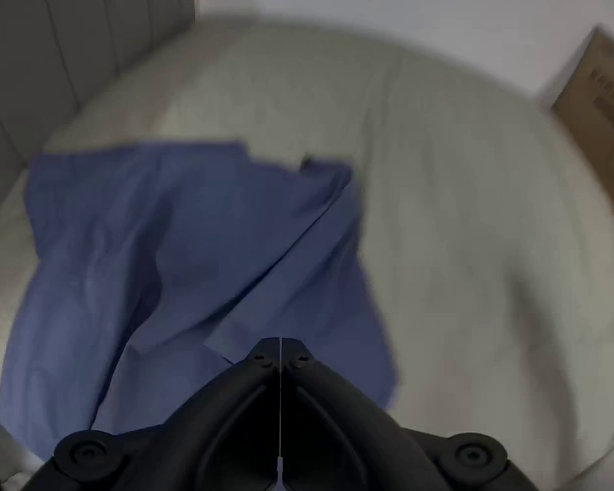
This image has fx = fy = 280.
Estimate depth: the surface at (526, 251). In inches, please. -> Roughly 13.9in.
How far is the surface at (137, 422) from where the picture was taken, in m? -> About 0.172m.
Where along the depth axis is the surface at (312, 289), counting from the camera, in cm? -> Roughly 26.2cm.
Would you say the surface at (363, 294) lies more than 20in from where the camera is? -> no
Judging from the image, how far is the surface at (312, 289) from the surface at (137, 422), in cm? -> Roughly 19.8cm in a straight line.
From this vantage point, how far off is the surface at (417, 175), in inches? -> I'd say 14.9in.
